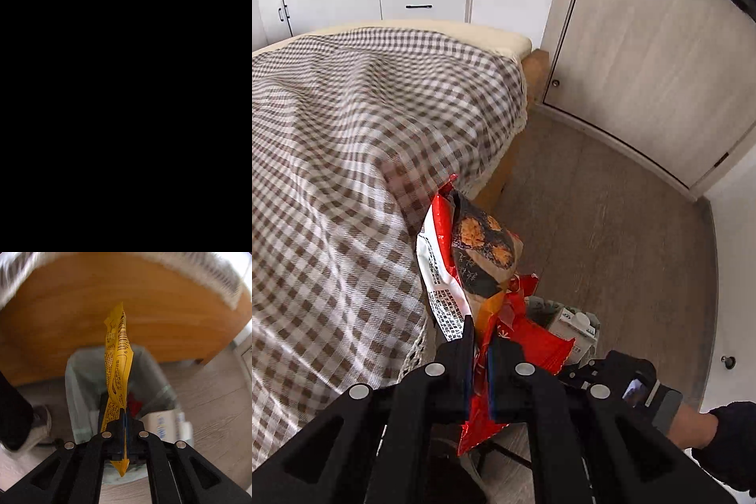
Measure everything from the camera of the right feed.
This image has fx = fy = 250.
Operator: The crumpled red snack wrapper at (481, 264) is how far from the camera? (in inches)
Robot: 4.2 in
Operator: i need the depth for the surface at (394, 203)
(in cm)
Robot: 12.4 cm
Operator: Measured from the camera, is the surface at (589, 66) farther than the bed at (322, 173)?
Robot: yep
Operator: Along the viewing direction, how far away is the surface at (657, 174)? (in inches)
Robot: 35.9 in
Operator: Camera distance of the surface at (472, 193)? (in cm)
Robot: 22.4 cm
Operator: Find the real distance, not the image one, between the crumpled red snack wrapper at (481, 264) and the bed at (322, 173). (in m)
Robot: 0.132 m
